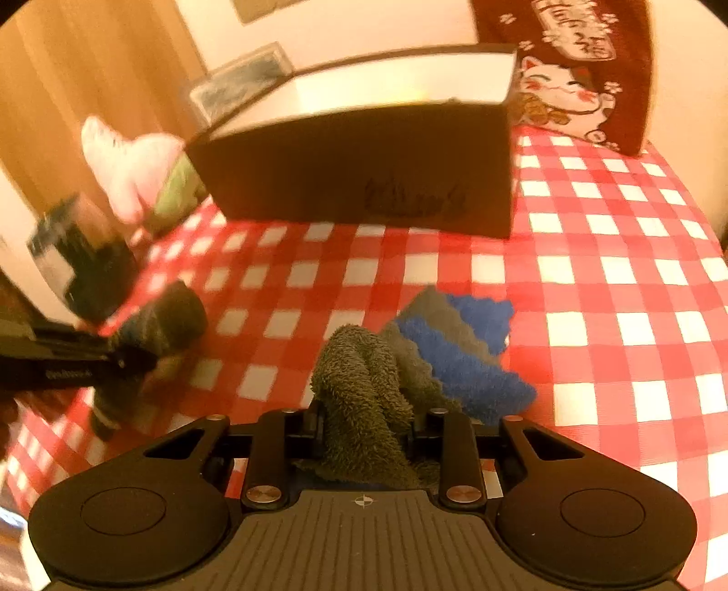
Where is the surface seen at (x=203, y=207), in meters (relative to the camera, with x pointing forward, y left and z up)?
(0.457, 0.241, 0.163)

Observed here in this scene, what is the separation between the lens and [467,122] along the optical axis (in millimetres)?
189

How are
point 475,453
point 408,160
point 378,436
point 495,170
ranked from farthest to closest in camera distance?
point 408,160 > point 495,170 > point 378,436 > point 475,453

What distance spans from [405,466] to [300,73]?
0.544 m

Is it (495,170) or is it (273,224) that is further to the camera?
(273,224)

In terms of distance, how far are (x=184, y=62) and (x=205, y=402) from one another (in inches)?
28.36

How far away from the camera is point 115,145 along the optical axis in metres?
0.369

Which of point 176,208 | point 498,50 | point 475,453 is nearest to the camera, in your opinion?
point 475,453

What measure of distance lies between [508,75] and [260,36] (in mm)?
514

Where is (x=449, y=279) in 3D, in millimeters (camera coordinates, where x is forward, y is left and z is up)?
(253, -66, 27)

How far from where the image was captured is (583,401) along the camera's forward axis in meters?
0.167

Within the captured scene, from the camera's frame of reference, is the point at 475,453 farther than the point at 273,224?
No

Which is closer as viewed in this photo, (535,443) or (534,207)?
(535,443)

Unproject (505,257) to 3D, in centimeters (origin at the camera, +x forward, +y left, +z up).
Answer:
(25.0, -11.3, 4.6)

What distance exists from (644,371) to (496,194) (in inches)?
6.47

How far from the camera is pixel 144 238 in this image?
1.538ft

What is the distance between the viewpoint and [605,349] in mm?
181

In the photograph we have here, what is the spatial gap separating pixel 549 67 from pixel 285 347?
42.7 cm

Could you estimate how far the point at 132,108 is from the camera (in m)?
0.431

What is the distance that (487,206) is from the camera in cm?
24.1

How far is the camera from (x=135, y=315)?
220 mm

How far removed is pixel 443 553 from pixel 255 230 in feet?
1.244

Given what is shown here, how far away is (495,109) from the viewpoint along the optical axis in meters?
0.173
